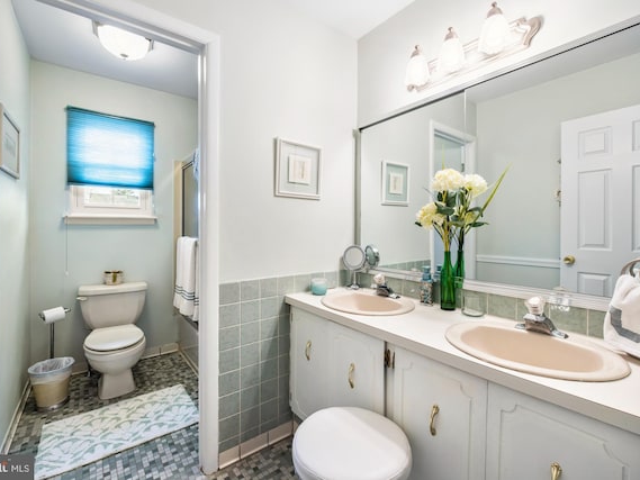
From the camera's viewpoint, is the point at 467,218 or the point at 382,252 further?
the point at 382,252

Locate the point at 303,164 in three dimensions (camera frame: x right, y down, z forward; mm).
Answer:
(-101, -450, 1763)

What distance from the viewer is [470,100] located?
1.47 meters

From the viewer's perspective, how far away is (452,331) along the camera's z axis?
1104 millimetres

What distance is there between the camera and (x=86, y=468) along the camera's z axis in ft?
4.86

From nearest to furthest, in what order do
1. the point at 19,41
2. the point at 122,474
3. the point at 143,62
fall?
1. the point at 122,474
2. the point at 19,41
3. the point at 143,62

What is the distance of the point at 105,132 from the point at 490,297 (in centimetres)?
306

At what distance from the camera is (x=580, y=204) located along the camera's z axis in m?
1.17

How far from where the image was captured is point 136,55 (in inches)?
74.5

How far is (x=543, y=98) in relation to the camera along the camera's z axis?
125cm

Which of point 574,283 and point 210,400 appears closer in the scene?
point 574,283

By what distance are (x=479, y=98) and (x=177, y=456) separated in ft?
7.90

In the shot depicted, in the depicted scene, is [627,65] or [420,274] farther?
[420,274]

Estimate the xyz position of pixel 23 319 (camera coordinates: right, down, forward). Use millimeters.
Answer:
(-2031, 546, 1996)

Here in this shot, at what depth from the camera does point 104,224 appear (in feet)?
8.19

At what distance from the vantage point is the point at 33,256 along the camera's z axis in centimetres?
224

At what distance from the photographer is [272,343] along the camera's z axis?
1.67 metres

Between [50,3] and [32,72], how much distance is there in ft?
5.24

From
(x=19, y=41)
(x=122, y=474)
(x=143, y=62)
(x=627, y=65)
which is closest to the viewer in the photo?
(x=627, y=65)

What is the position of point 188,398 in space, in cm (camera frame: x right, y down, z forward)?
(-95, 114, 212)

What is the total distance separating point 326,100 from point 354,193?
63 cm

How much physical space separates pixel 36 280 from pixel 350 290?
2.41 meters

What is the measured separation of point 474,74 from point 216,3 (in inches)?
51.4
